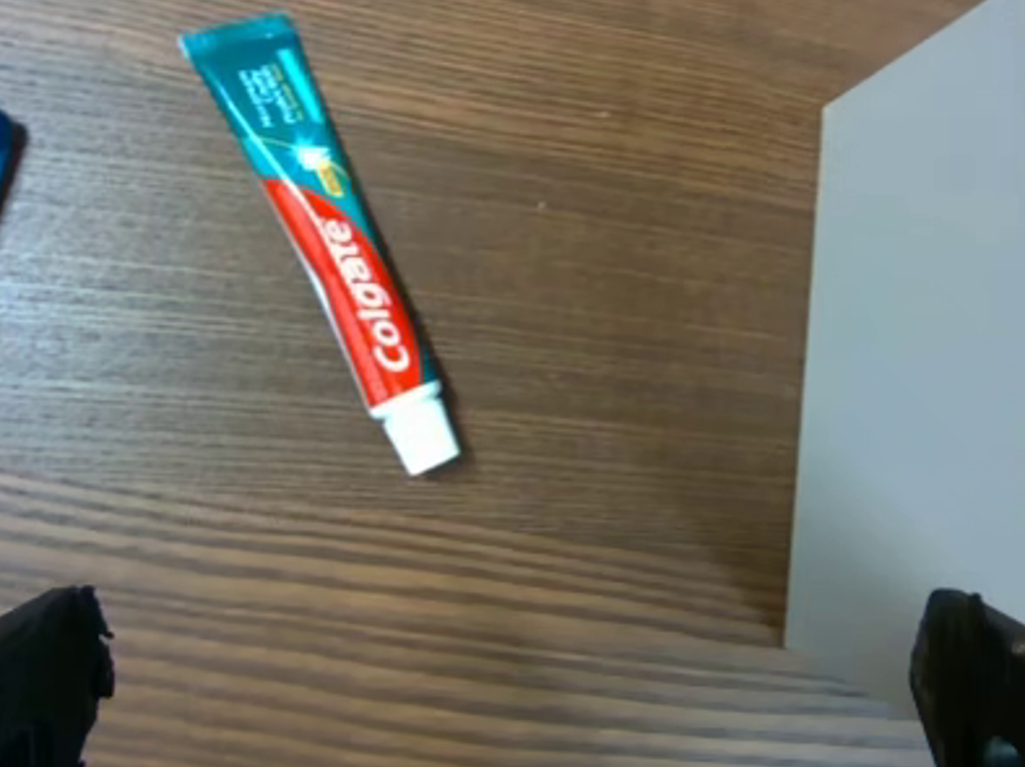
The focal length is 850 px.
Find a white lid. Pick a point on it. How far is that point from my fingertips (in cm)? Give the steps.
Where the fingertips would meet: pixel (506, 631), depth ≈ 9.5 cm
White lid: pixel (417, 422), depth ≈ 23.9 cm
Ahead = object depth - fingertip depth = 23.9 - 9.5 = 14.4 cm
Right of the fingertips ≈ -2.6 cm
Down from the fingertips ≈ -0.8 cm
Straight-line distance = sqrt(ahead^2 + right^2 + down^2) = sqrt(14.4^2 + (-2.6)^2 + (-0.8)^2) = 14.7 cm
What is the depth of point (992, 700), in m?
0.080
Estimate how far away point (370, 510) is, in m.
0.253
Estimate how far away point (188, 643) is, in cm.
24.0
